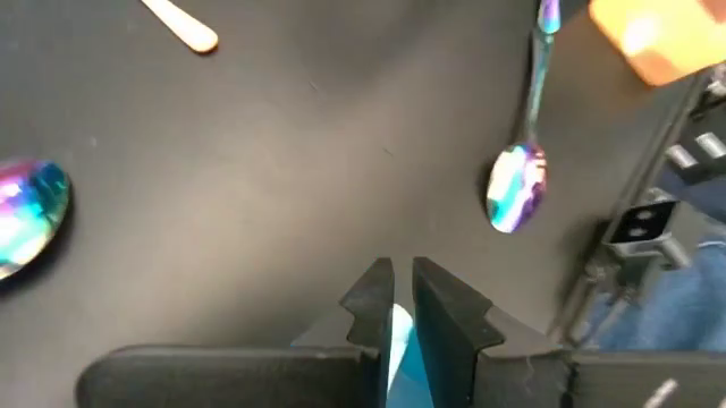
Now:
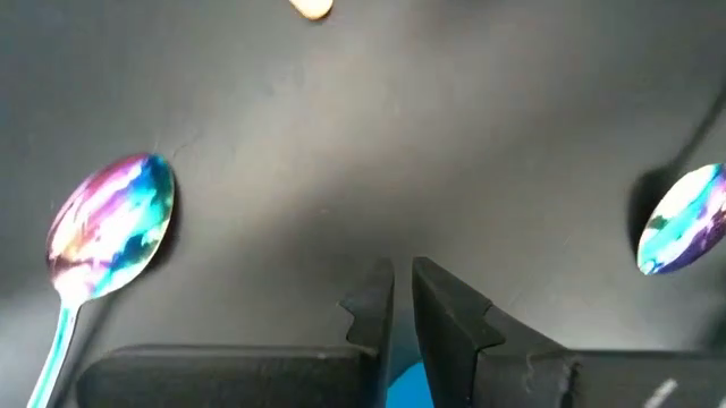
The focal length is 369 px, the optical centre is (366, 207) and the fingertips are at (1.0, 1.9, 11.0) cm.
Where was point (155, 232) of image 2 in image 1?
[33, 246]
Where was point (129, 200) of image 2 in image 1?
[17, 206]
